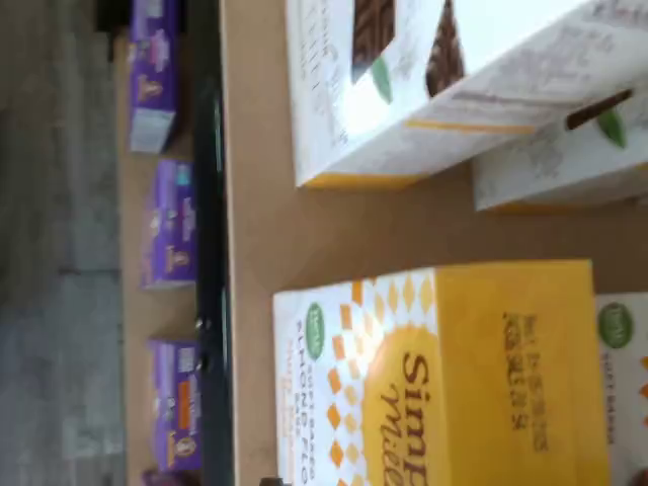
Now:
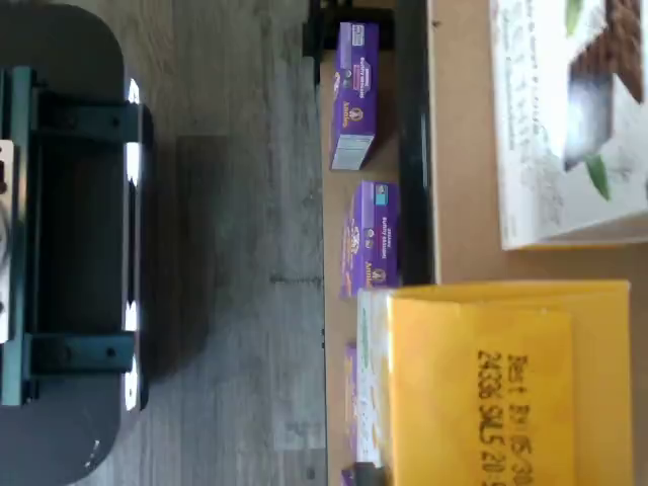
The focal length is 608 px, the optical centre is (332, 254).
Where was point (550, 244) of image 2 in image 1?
[341, 172]
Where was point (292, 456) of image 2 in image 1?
[86, 463]
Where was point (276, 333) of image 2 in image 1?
[66, 331]
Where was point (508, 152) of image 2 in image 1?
[300, 83]
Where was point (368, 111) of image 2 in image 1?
[167, 86]
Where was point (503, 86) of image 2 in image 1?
[295, 16]
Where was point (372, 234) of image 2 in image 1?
[173, 215]
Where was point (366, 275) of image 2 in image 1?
[167, 259]
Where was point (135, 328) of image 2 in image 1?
out of view
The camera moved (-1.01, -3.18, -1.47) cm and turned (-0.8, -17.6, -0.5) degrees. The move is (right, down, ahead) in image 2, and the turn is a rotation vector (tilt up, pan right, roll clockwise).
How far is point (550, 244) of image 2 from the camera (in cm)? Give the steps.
In image 1: (341, 172)
Lens distortion: small
Corrected for the turn = (341, 172) rotated by (0.8, 17.6, 0.5) degrees = (536, 160)
Parallax in y = 160 - 244 = -84 px
Pixels from centre = 160 - 254 = -94 px
Depth = (focal length * move down - pixels from centre * move ahead) / parallax = (608 * (-3.18) - (-94) * (-1.47)) / (-84) = (-1933.44 - 138.18) / (-84) = -2071.62 / (-84) = 24.7 cm
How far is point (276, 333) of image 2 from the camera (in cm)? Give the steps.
In image 1: (66, 331)
Lens distortion: small
Corrected for the turn = (66, 331) rotated by (0.8, 17.6, 0.5) degrees = (267, 315)
Parallax in y = 315 - 333 = -18 px
Pixels from centre = 315 - 254 = 61 px
Depth = (focal length * move down - pixels from centre * move ahead) / parallax = (608 * (-3.18) - 61 * (-1.47)) / (-18) = (-1933.44 - (-89.67)) / (-18) = -1843.77 / (-18) = 102.4 cm
